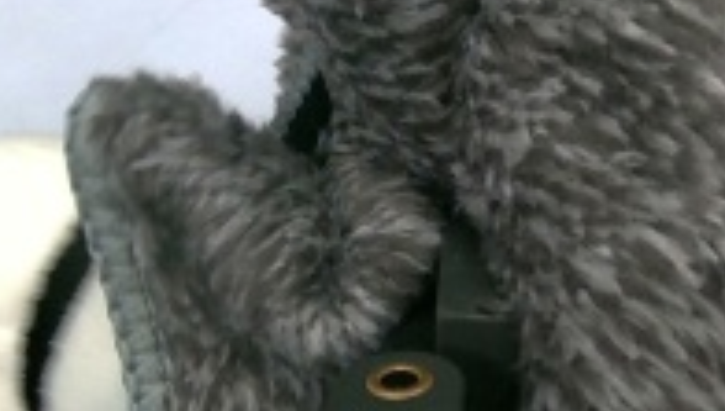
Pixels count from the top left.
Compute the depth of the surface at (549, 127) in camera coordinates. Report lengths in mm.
79 mm.
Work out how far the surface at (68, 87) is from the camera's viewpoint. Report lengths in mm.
413 mm.
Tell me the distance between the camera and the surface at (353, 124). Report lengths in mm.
104 mm.
